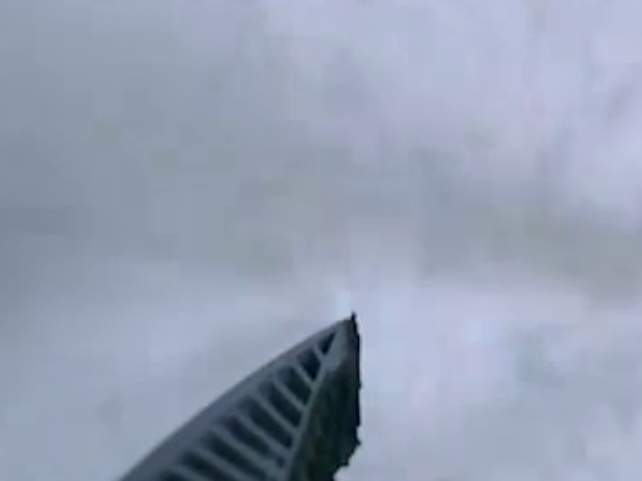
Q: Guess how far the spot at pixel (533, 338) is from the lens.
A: 0.138 meters.
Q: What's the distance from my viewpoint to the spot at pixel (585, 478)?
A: 0.148 meters.
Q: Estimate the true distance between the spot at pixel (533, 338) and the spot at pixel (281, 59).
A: 0.064 meters.
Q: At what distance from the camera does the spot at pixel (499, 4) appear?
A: 0.117 meters.
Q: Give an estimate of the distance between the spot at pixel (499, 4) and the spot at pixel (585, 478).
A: 0.088 meters.
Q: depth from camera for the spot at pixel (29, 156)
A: 0.135 meters.
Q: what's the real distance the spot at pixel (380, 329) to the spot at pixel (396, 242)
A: 0.017 meters.
